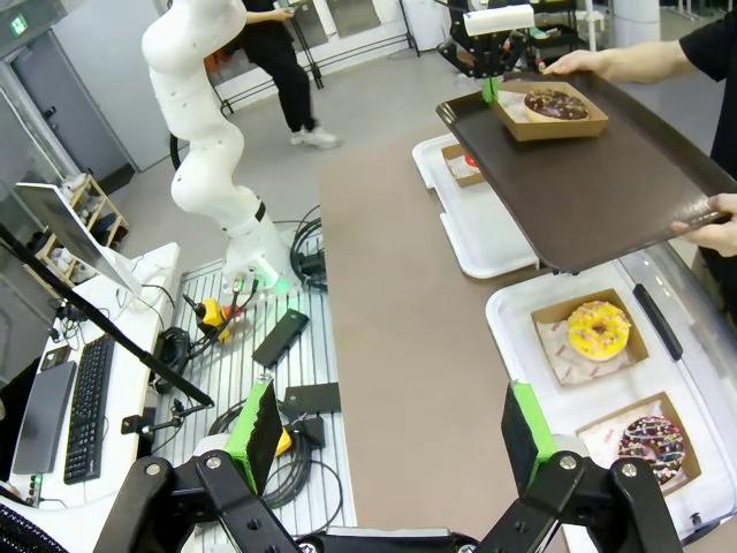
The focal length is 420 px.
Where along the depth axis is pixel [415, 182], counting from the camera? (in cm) 91.6 centimetres
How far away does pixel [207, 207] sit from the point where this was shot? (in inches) 33.5 inches
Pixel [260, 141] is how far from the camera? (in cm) 332.4 centimetres
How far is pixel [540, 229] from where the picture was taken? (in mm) 422 millimetres
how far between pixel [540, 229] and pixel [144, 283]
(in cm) 112.5 centimetres
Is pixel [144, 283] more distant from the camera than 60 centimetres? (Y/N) Y
